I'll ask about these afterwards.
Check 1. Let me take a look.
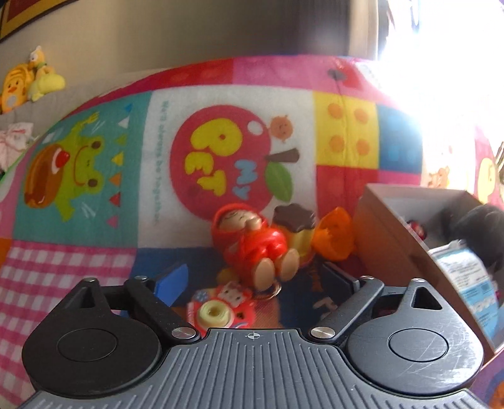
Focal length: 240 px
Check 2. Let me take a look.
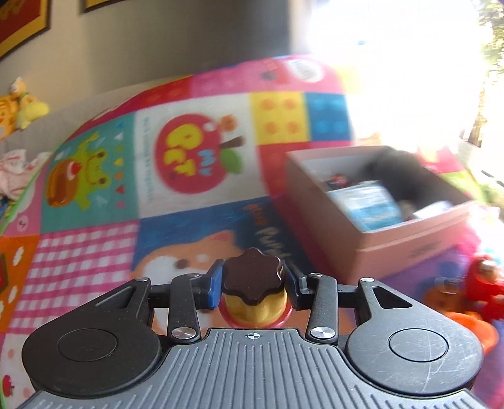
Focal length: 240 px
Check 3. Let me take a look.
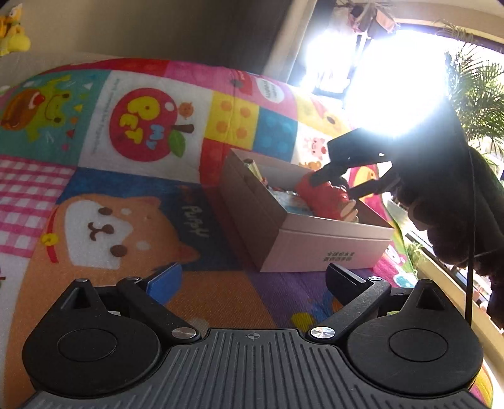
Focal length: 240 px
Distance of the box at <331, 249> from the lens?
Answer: 24.5cm
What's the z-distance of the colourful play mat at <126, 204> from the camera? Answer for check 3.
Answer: 24.5cm
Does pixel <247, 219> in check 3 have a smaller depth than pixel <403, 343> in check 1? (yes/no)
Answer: no
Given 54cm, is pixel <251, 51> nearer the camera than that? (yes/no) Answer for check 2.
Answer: no
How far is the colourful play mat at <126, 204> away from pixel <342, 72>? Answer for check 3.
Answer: 279.1cm
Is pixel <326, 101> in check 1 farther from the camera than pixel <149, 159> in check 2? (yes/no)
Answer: no
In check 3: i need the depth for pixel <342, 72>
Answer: 224.0cm
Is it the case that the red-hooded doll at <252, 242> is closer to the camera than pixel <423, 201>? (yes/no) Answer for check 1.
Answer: yes
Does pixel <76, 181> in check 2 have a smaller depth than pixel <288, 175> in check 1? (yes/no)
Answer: no
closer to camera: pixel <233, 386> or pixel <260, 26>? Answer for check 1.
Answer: pixel <233, 386>
